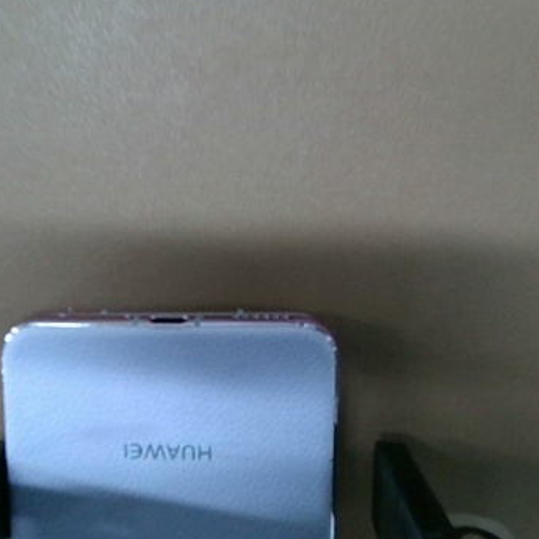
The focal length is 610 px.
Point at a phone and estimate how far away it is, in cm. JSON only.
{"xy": [168, 455], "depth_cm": 13.4}
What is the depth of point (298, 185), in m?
0.14
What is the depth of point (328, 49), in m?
0.14
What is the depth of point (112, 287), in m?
0.15
